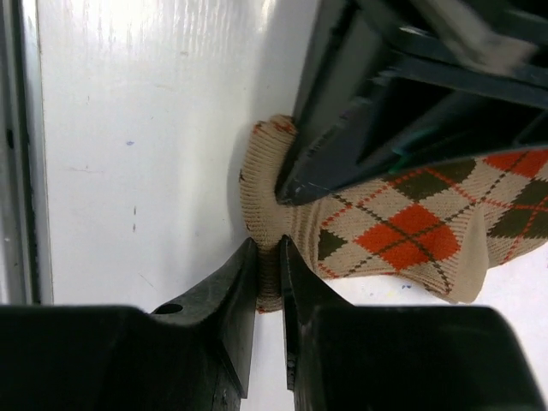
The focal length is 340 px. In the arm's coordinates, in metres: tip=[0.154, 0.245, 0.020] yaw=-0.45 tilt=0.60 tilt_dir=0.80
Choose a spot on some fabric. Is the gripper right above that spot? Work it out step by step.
Fabric: at (429, 226)
Going straight down, the gripper lands at: (269, 245)
Gap right in the picture ≈ 0.082 m
Gap up in the picture ≈ 0.002 m
Picture right, in the arm's axes = (cos(yaw), sin(yaw)) = (cos(-0.45), sin(-0.45)) = (0.900, -0.435)
Picture up, in the arm's axes = (-sin(yaw), cos(yaw)) = (0.435, 0.900)
Move = gap right × picture right + gap up × picture up = 0.082 × (0.900, -0.435) + 0.002 × (0.435, 0.900) = (0.075, -0.034) m
New position = tip + move = (0.154, 0.245) + (0.075, -0.034) = (0.229, 0.211) m
Distance to move = √(0.075² + (-0.034)²) = 0.082 m
Lined up (within 0.02 m)? 0.082 ≥ 0.02, so no
